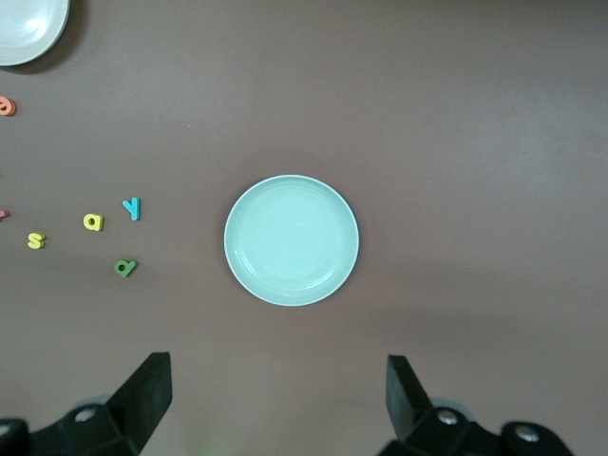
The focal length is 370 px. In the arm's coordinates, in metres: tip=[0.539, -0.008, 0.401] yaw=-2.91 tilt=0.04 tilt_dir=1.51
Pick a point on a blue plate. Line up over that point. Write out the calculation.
Blue plate: pixel (292, 233)
Where the gripper would land: (299, 227)
Gap right in the picture: about -0.011 m
Gap up in the picture: about -0.009 m
Picture right, in the arm's axes = (cos(yaw), sin(yaw)) = (cos(-2.91), sin(-2.91)) = (-0.973, -0.230)
Picture up, in the arm's axes = (-sin(yaw), cos(yaw)) = (0.230, -0.973)
Move = gap right * picture right + gap up * picture up = -0.011 * (-0.973, -0.230) + (-0.009) * (0.230, -0.973) = (0.009, 0.011) m
New position = tip + move = (0.539, -0.008) + (0.009, 0.011) = (0.548, 0.003) m
Length of the move = sqrt(0.009^2 + 0.011^2) = 0.014 m
Lined up to begin with (within 0.02 m)? 0.014 < 0.02, so yes
